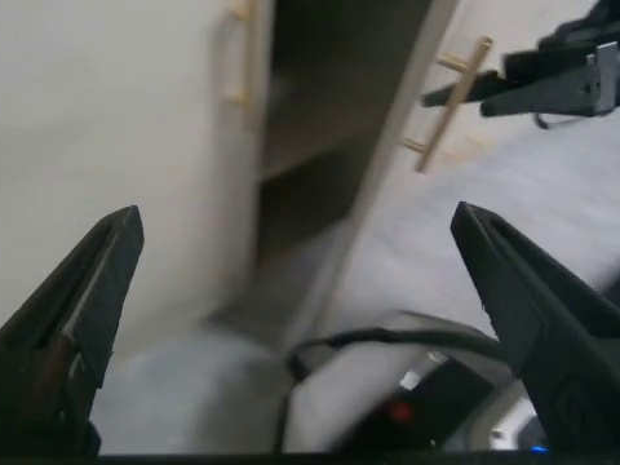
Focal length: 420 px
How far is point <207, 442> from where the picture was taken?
Looks like 74.4 cm.
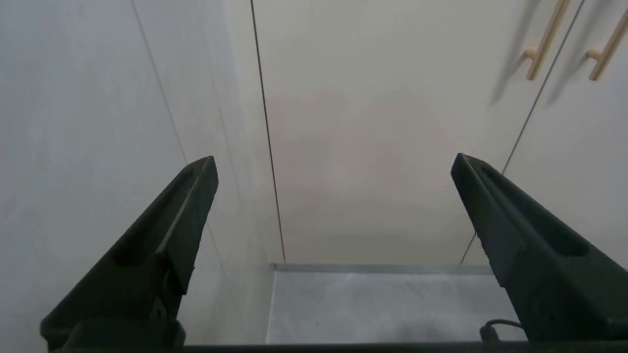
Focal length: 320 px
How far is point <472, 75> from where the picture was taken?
Looks like 39.9 cm.
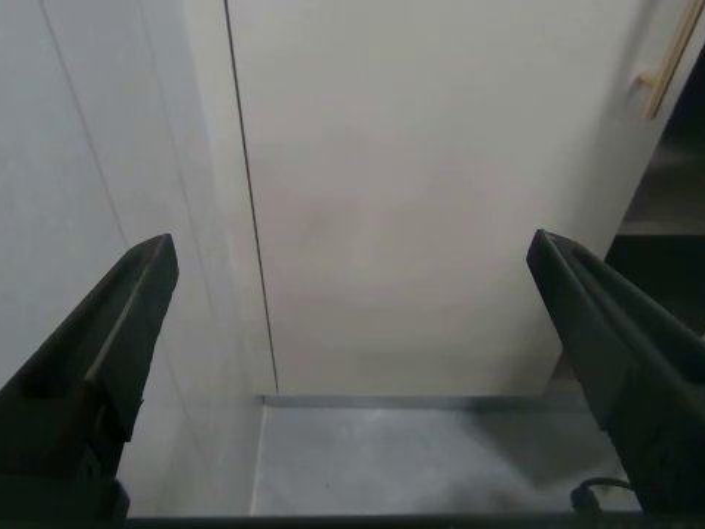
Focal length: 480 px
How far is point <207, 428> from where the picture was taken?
Looks like 45.4 cm.
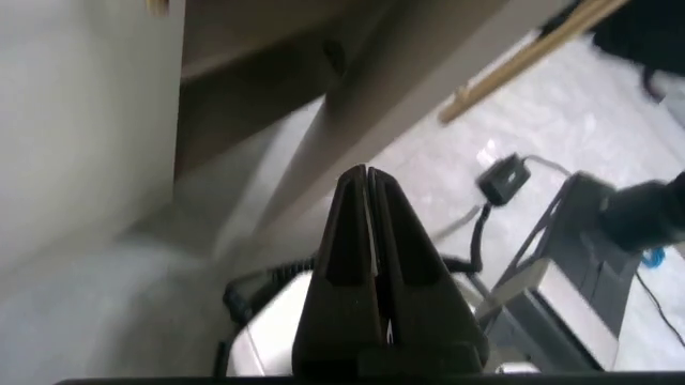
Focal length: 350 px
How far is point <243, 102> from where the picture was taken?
Looks like 65.4 cm.
